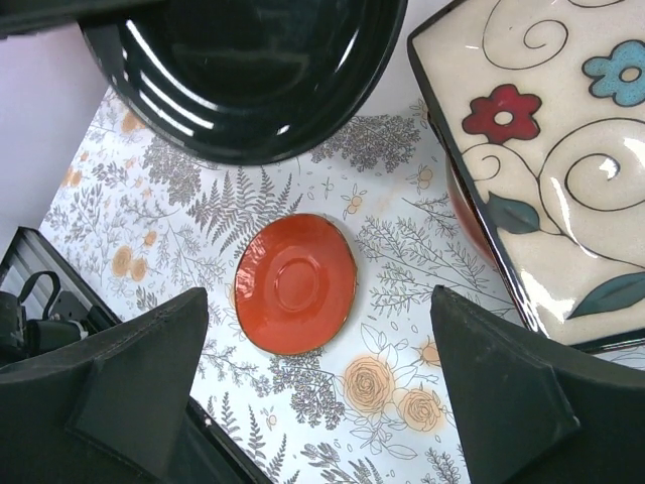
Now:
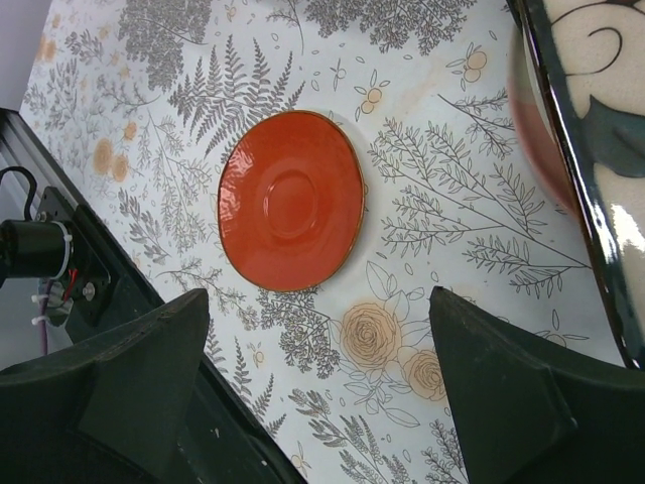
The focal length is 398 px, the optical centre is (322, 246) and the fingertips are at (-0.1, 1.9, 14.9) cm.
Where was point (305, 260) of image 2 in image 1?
[311, 326]
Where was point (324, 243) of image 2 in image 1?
[325, 313]
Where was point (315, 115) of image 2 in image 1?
[314, 215]
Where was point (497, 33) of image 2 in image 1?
[437, 158]
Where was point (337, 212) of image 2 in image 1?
[334, 287]
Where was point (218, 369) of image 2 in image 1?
[232, 439]
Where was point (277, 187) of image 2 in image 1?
[285, 270]
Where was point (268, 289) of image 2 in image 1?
[279, 356]
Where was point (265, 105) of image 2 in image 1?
[271, 212]
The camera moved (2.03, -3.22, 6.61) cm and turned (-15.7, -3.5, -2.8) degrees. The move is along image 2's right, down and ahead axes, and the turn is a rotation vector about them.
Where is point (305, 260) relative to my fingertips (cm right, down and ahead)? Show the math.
In image 1: (311, 326)
Lens distortion: small
Corrected for the turn = (311, 326) rotated by (15.7, 3.5, 2.8) degrees = (334, 216)
Disparity in y = 216 - 260 = -44 px
Pixels from centre = 216 - 246 = -30 px
Depth = (focal length · move down - pixels from centre · move ahead) / disparity = (398 · (-3.22) - (-30) · 6.61) / (-44) = (-1281.56 - (-198.3)) / (-44) = -1083.26 / (-44) = 24.6 cm
Right of the camera = (x - centre x) · depth / focal length = (305 - 322) · 24.6 / 398 = -1.1 cm
Down from the camera = (y - centre y) · depth / focal length = (260 - 246) · 24.6 / 398 = 0.9 cm
Offset = (right, down, depth) - fingertips = (-1.1, 0.9, 24.6) - (-0.1, 1.9, 14.9) = (-1.0, -1.0, 9.7) cm
Between the fingers? no
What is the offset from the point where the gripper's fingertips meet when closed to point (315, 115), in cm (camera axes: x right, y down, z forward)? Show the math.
In image 1: (314, 215)
Lens distortion: small
Corrected for the turn = (314, 215) rotated by (15.7, 3.5, 2.8) degrees = (343, 100)
Disparity in x = 343 - 315 = 28 px
Pixels from centre = 343 - 322 = 21 px
Depth = (focal length · move right - pixels from centre · move ahead) / disparity = (398 · 2.03 - 21 · 6.61) / 28 = (807.94 - 138.81) / 28 = 669.13 / 28 = 23.9 cm
Right of the camera = (x - centre x) · depth / focal length = (315 - 322) · 23.9 / 398 = -0.4 cm
Down from the camera = (y - centre y) · depth / focal length = (115 - 246) · 23.9 / 398 = -7.9 cm
Offset = (right, down, depth) - fingertips = (-0.4, -7.9, 23.9) - (-0.1, 1.9, 14.9) = (-0.3, -9.8, 9.0) cm
Between the fingers? no
